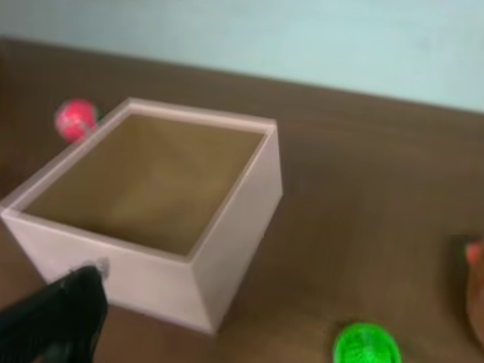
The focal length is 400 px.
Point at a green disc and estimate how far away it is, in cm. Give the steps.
Pixel: (364, 343)
Opposite edges: (336, 342), (394, 342)
Size in the image = 394 − 336 = 58 px
True size ≈ 4.7 cm
Distance = focal length × true size / size in the image = 400 × 4.7 / 58 = 32.4 cm
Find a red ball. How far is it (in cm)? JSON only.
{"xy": [75, 115], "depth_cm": 56.6}
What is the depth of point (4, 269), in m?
0.42
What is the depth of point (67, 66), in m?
0.79
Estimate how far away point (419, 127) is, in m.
0.59
